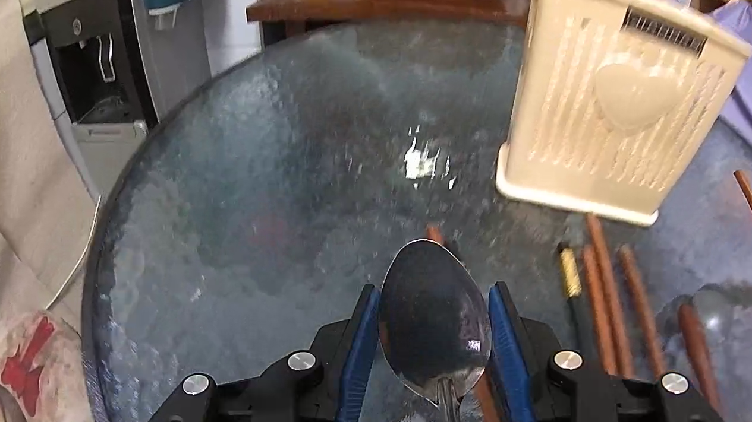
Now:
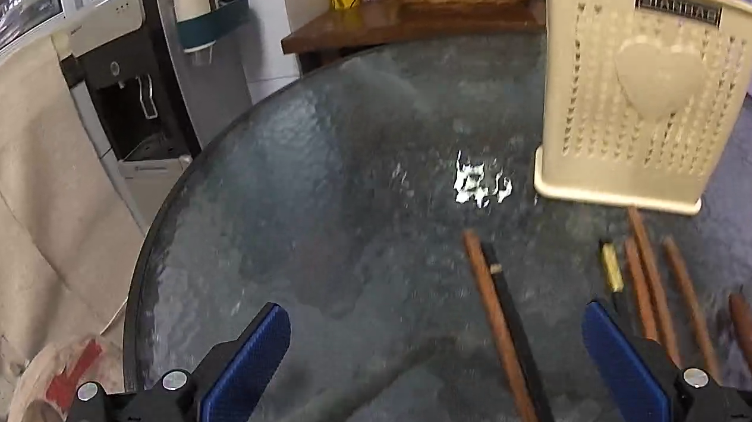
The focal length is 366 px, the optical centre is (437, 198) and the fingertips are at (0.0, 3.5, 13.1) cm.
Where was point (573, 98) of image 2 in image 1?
[548, 105]
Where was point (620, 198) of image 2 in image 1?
[580, 204]
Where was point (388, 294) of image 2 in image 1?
[348, 286]
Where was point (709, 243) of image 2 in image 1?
[662, 253]
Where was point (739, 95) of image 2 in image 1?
[709, 119]
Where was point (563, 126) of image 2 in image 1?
[533, 130]
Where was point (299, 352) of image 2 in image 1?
[256, 342]
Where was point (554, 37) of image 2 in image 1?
[537, 45]
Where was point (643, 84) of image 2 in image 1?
[618, 99]
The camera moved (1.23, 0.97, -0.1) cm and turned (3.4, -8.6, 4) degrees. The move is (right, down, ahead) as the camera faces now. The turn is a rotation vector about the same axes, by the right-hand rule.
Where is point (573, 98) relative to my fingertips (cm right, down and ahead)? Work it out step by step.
Match in image 1: (548, 105)
Lens distortion: too large to triangulate
Depth ≈ 20.0 cm
Right of the camera ≈ 8.1 cm
Down from the camera ≈ -5.9 cm
From the fingertips = (right, down, depth) - fingertips = (8.1, -5.9, 20.0) - (0.0, 3.5, 13.1) = (8.1, -9.4, 6.9) cm
Between the fingers? no
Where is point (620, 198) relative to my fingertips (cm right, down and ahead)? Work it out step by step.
Match in image 1: (580, 204)
Lens distortion: too large to triangulate
Depth ≈ 23.4 cm
Right of the camera ≈ 12.9 cm
Down from the camera ≈ 0.0 cm
From the fingertips = (right, down, depth) - fingertips = (12.9, 0.0, 23.4) - (0.0, 3.5, 13.1) = (12.9, -3.5, 10.3) cm
Between the fingers? no
